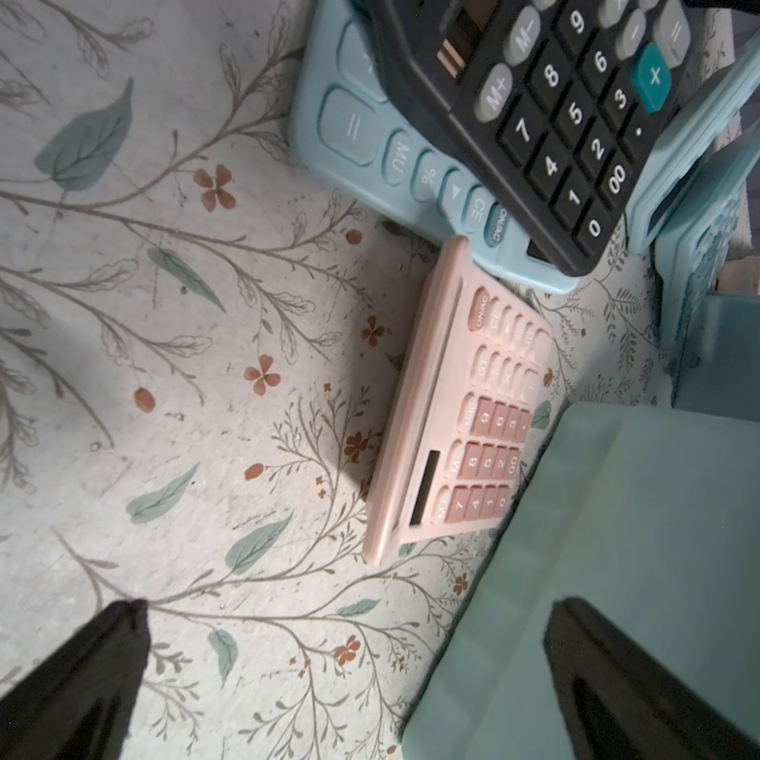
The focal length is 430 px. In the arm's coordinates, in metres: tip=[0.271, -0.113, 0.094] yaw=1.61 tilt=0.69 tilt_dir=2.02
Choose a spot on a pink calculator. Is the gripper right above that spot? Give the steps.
Pink calculator: pixel (470, 389)
Spot straight below the gripper: (211, 487)
Error right in the picture ≈ 0.107 m
Error up in the picture ≈ 0.025 m
Picture right, in the arm's axes = (cos(yaw), sin(yaw)) = (cos(1.61), sin(1.61)) = (-0.039, 0.999)
Picture up, in the arm's axes = (-sin(yaw), cos(yaw)) = (-0.999, -0.039)
Move = error right × picture right + error up × picture up = 0.107 × (-0.039, 0.999) + 0.025 × (-0.999, -0.039) = (-0.029, 0.106) m
Target = tip + move = (0.271, -0.113) + (-0.029, 0.106) = (0.242, -0.007) m
Length of the move = √((-0.029)² + 0.106²) = 0.110 m
Lined up (within 0.02 m)? 0.110 ≥ 0.02, so no
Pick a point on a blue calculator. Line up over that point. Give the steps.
Blue calculator: pixel (352, 138)
Spot straight below the gripper: (211, 487)
Error right in the picture ≈ 0.052 m
Error up in the picture ≈ 0.114 m
Picture right, in the arm's axes = (cos(yaw), sin(yaw)) = (cos(1.61), sin(1.61)) = (-0.039, 0.999)
Picture up, in the arm's axes = (-sin(yaw), cos(yaw)) = (-0.999, -0.039)
Move = error right × picture right + error up × picture up = 0.052 × (-0.039, 0.999) + 0.114 × (-0.999, -0.039) = (-0.116, 0.048) m
Target = tip + move = (0.271, -0.113) + (-0.116, 0.048) = (0.155, -0.065) m
Length of the move = √((-0.116)² + 0.048²) = 0.126 m
Already lined up (within 0.02 m)? 0.126 ≥ 0.02, so no
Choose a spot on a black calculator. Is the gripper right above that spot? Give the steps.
Black calculator: pixel (538, 85)
Spot straight below the gripper: (211, 487)
Error right in the picture ≈ 0.102 m
Error up in the picture ≈ 0.130 m
Picture right, in the arm's axes = (cos(yaw), sin(yaw)) = (cos(1.61), sin(1.61)) = (-0.039, 0.999)
Picture up, in the arm's axes = (-sin(yaw), cos(yaw)) = (-0.999, -0.039)
Move = error right × picture right + error up × picture up = 0.102 × (-0.039, 0.999) + 0.130 × (-0.999, -0.039) = (-0.134, 0.097) m
Target = tip + move = (0.271, -0.113) + (-0.134, 0.097) = (0.137, -0.016) m
Length of the move = √((-0.134)² + 0.097²) = 0.165 m
Lined up (within 0.02 m)? 0.165 ≥ 0.02, so no
